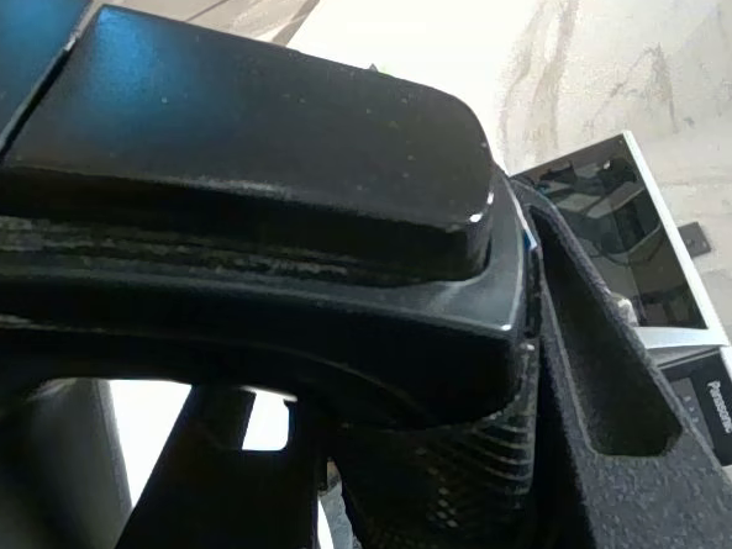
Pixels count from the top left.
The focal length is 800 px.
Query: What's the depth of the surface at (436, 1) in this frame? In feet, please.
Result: I'd say 5.6 feet.
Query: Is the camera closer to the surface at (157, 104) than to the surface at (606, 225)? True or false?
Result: true
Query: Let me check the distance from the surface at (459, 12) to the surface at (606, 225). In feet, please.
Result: 3.1 feet or so.
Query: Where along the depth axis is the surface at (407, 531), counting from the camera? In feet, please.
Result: The depth is 0.3 feet.
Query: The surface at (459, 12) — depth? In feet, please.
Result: About 5.0 feet from the camera.
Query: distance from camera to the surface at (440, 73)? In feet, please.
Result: Looks like 5.1 feet.
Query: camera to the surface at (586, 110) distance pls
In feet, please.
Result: Around 5.1 feet.
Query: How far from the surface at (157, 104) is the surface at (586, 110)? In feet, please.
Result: I get 5.2 feet.
